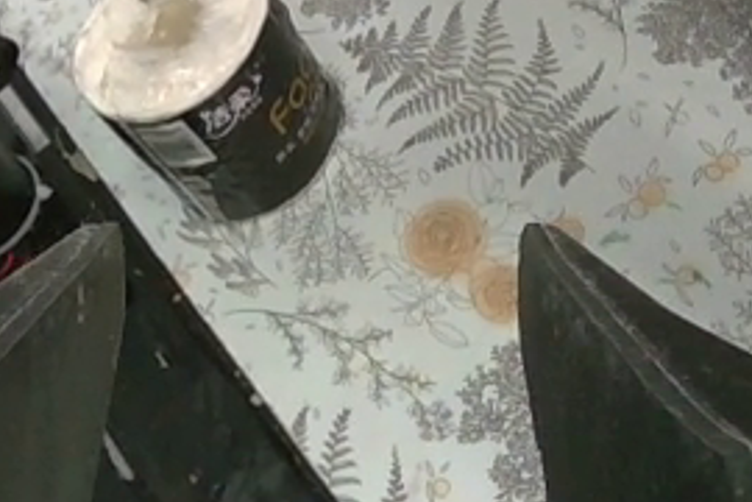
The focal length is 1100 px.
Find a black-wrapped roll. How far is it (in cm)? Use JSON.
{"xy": [193, 59], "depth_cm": 49.3}
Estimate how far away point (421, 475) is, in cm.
46.9
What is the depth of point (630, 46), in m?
0.543
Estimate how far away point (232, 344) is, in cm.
53.3
